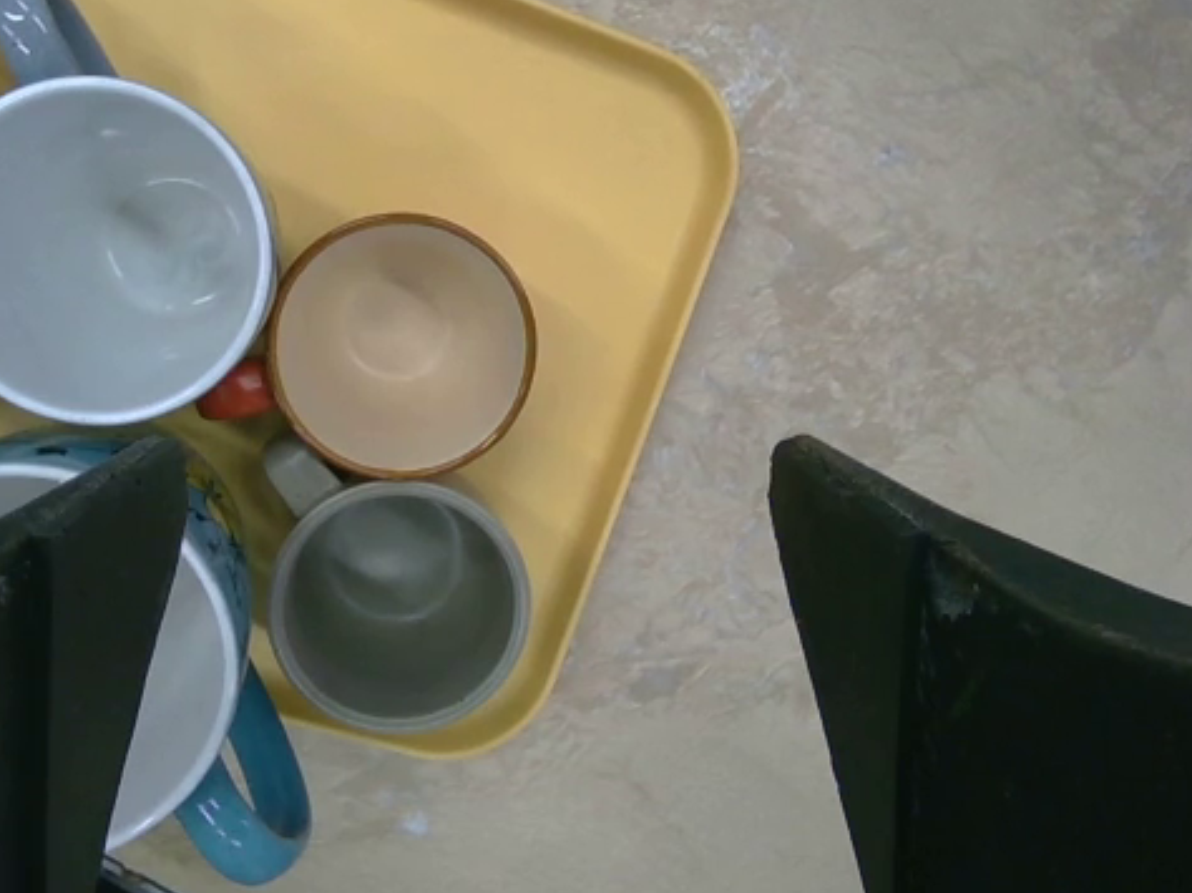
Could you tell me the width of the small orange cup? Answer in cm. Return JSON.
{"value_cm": 6.3}
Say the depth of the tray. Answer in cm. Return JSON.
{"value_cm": 29.0}
